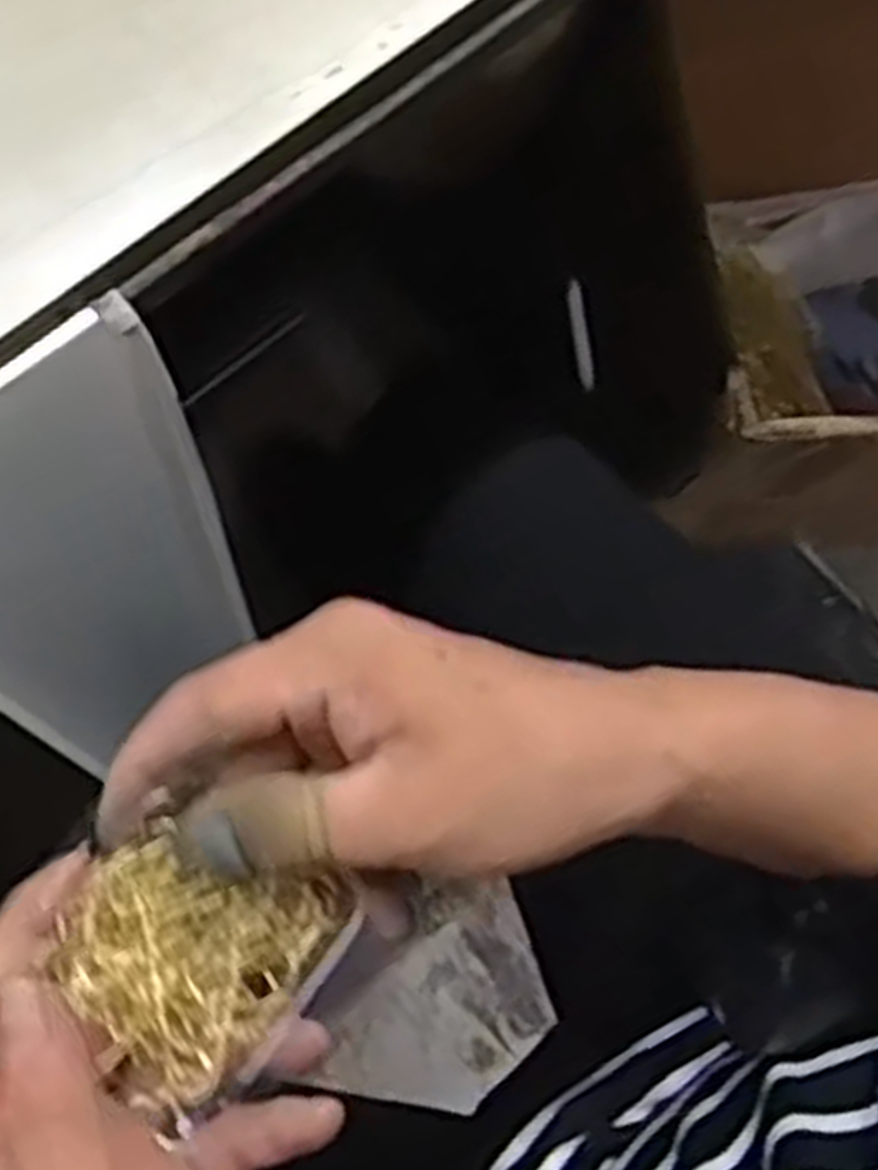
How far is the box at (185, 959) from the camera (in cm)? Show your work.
Edges: (336, 875), (161, 1136)
True span ≈ 7.7 cm
Span in the image = √((336 − 161)² + (1136 − 875)²) = 314 px
Focal length ≈ 1340 px
Distance = focal length × true span / span in the image = 1340 × 7.7 / 314 = 32.9 cm
